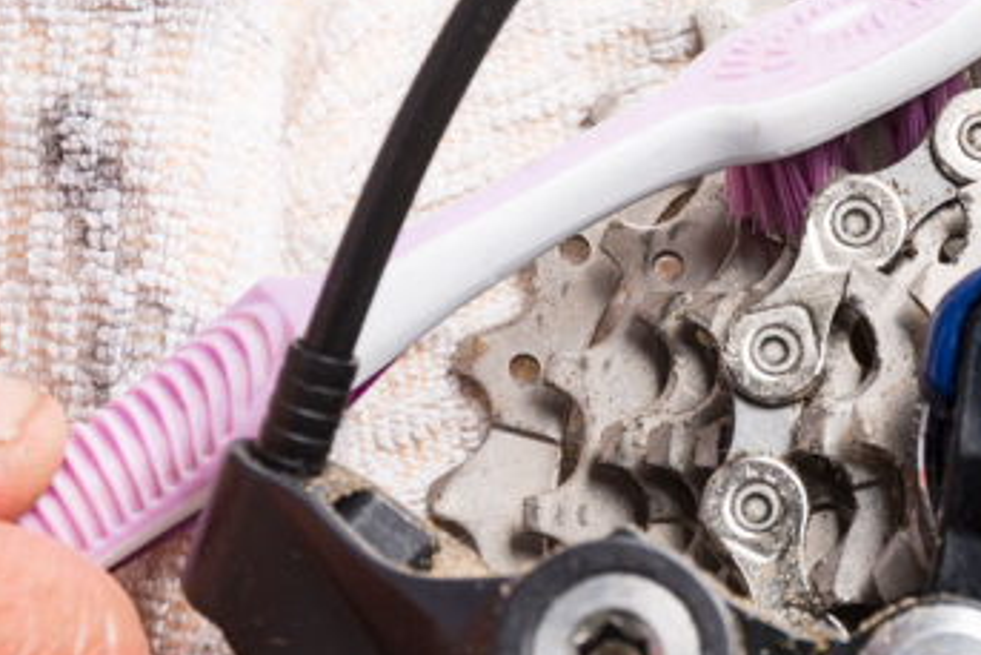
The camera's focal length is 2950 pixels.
Prompt: Estimate the real-world distance between the bicycle chain at (842, 310) and point (253, 135). Measure in centimeters. Reply in plain English.
Response: The estimated distance from point (253, 135) to the bicycle chain at (842, 310) is 8 cm.

Prompt: Tell me if the pink toothbrush handle is beyond 60 cm from the camera.
Response: Nope

Prompt: distance from camera to the toothbrush? Measure in centimeters. Reply in plain English.
Response: The toothbrush is at a depth of 34 cm.

Prompt: What distance separates the bicycle chain from the camera? Measure in centimeters. Reply in plain English.
Response: The camera sees the bicycle chain at a depth of 34 cm.

Prompt: Can you tell how far point (127, 115) is from the camera? Measure in centimeters. Reply in plain English.
Response: Point (127, 115) is at a depth of 36 cm.

Prompt: What distance is point (64, 124) from the camera at? Measure in centimeters. Reply in plain English.
Response: From where the picture was taken, point (64, 124) is about 36 cm away.

Prompt: Tell me the distance from the camera to point (253, 135). Measure in centimeters. Reply in plain English.
Response: The picture puts point (253, 135) at a depth of 37 cm.

